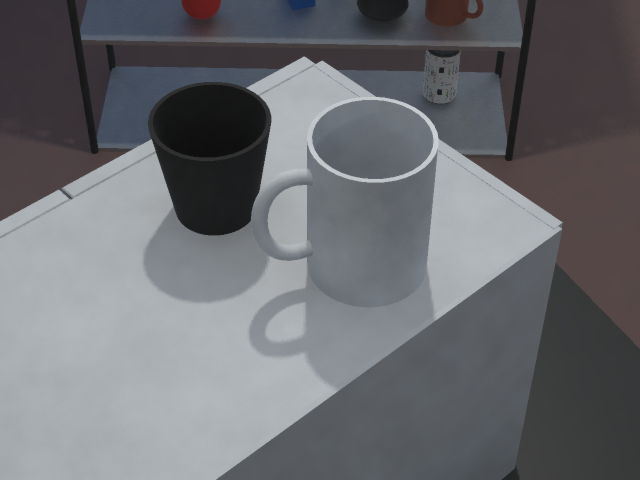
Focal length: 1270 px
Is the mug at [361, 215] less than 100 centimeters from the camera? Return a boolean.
True

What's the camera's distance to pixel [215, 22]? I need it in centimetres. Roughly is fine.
226

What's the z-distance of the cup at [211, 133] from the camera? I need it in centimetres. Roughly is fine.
84

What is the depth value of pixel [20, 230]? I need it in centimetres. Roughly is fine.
83

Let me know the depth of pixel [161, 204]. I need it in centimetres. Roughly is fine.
85

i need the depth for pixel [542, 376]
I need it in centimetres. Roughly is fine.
110

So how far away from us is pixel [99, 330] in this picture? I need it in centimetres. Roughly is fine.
77

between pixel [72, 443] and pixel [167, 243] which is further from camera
pixel [167, 243]

